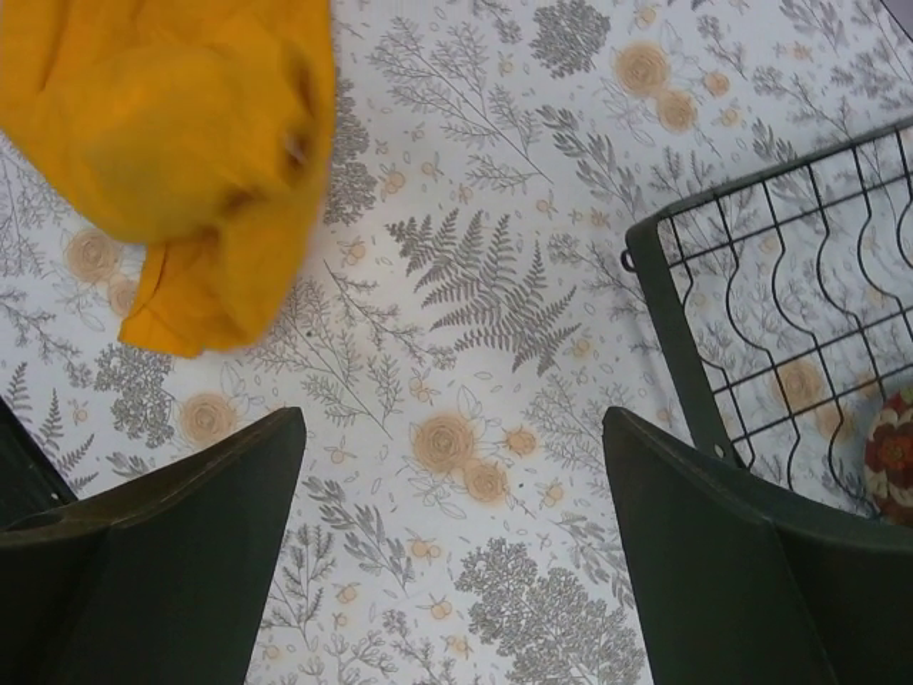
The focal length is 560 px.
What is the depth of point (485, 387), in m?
0.409
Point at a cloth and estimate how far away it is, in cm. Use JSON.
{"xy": [176, 117], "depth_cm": 33.9}
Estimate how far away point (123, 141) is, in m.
0.335
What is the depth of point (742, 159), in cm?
41.6
